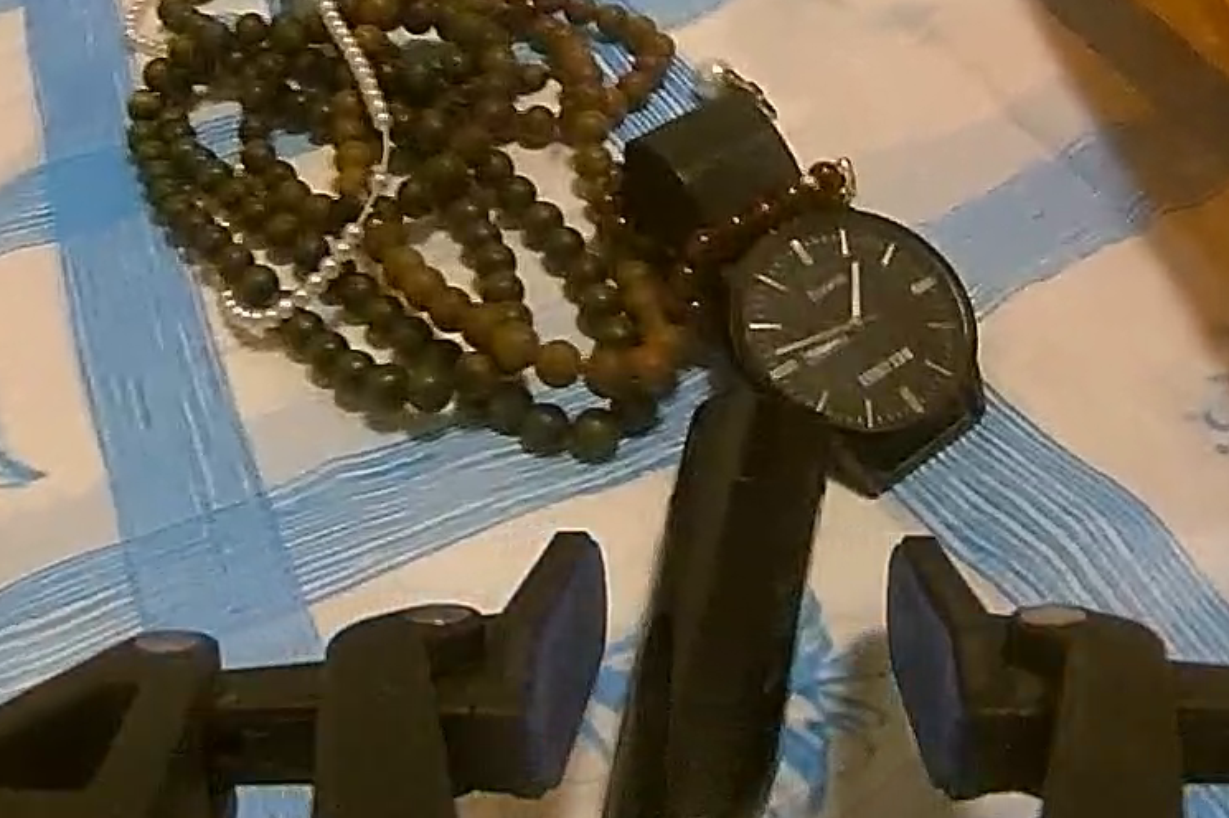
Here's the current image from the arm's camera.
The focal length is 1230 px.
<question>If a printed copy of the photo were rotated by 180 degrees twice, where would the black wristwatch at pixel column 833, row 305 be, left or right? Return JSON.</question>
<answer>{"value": "right"}</answer>
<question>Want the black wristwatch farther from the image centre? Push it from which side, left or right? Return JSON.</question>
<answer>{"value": "left"}</answer>
